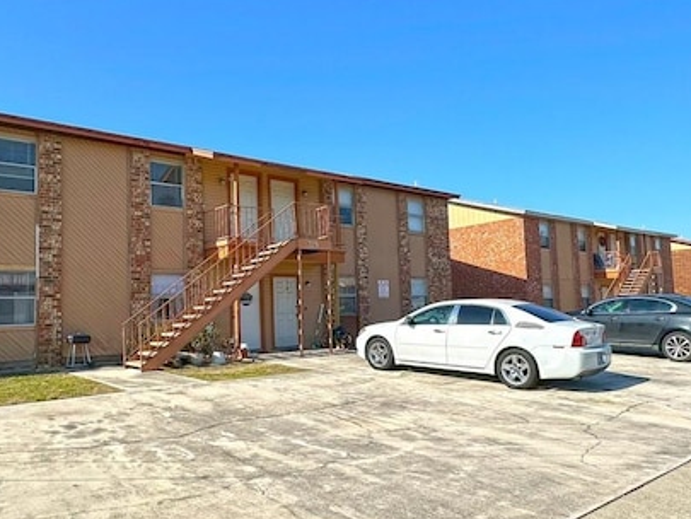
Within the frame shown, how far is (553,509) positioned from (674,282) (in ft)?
133

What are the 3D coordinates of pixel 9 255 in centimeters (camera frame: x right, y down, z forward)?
(-755, -9, 1234)

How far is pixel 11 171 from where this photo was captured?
12657 mm

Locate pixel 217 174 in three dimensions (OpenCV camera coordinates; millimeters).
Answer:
(-3749, -2457, 16250)

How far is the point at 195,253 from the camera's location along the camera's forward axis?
1536 cm

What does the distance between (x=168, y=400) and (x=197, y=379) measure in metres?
2.14

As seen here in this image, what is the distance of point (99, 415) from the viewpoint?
7.25 m

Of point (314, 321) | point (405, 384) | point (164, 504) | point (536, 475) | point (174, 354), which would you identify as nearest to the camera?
point (164, 504)

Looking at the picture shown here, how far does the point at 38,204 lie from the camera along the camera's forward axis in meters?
12.9

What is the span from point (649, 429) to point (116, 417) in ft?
21.8

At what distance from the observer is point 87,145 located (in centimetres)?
1380

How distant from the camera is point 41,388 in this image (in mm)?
9310

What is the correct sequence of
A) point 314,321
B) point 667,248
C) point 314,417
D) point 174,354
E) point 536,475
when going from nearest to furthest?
point 536,475
point 314,417
point 174,354
point 314,321
point 667,248

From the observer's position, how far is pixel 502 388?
9.39m

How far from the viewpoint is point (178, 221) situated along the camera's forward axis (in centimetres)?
1514

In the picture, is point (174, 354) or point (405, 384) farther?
point (174, 354)

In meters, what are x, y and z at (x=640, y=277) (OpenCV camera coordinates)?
(15.91, 0.99, 30.38)

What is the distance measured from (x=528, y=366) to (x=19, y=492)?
740 cm

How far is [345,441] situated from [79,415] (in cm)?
367

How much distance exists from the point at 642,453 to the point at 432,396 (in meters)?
3.44

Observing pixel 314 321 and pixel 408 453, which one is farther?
pixel 314 321

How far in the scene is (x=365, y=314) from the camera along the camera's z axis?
753 inches

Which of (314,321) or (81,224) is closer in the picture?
(81,224)
